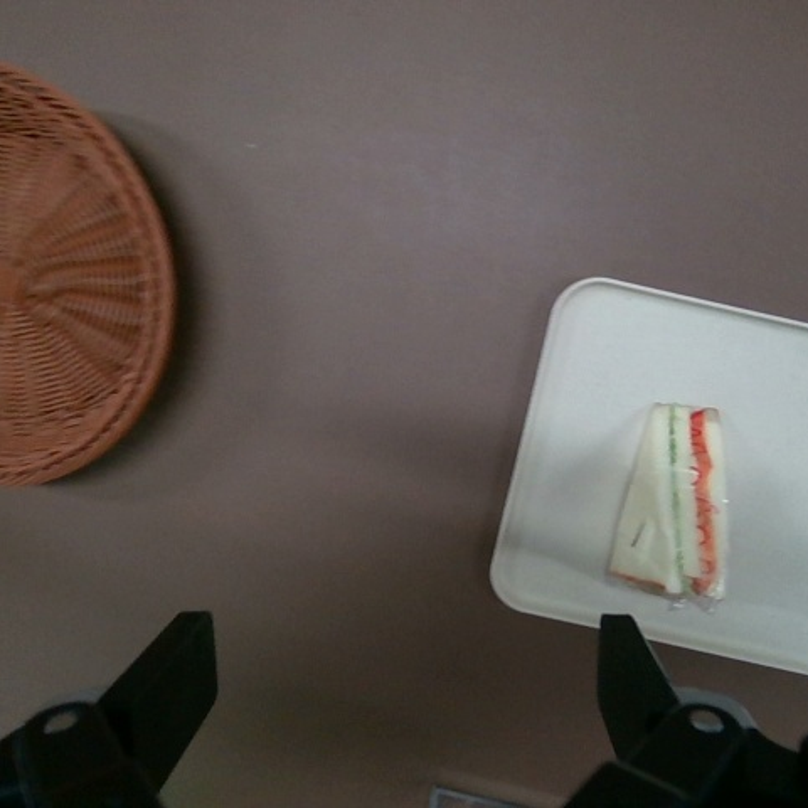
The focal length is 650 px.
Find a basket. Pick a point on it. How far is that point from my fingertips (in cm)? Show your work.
Where the fingertips would meet: pixel (412, 622), depth ≈ 16.3 cm
Basket: pixel (46, 285), depth ≈ 48.5 cm
Ahead = object depth - fingertip depth = 48.5 - 16.3 = 32.2 cm
Right of the fingertips ≈ -29.8 cm
Down from the fingertips ≈ -14.8 cm
Total distance = √(ahead² + right² + down²) = √(32.2² + (-29.8)² + (-14.8)²) = 46.3 cm
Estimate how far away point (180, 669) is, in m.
0.13
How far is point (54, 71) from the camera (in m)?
0.47
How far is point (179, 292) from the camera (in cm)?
49.3
